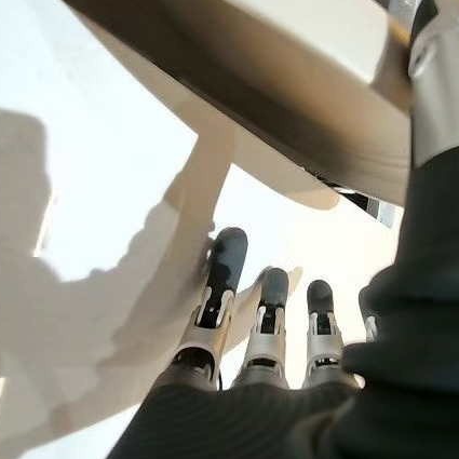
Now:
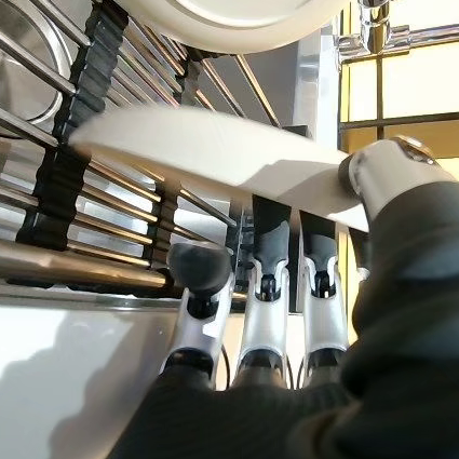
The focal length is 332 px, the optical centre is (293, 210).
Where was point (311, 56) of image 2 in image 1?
out of view
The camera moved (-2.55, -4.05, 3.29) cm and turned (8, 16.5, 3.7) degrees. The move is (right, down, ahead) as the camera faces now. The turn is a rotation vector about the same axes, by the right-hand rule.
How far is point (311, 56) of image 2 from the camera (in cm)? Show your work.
In image 1: out of view, so can't triangulate
Depth by eye ≈ 44.5 cm
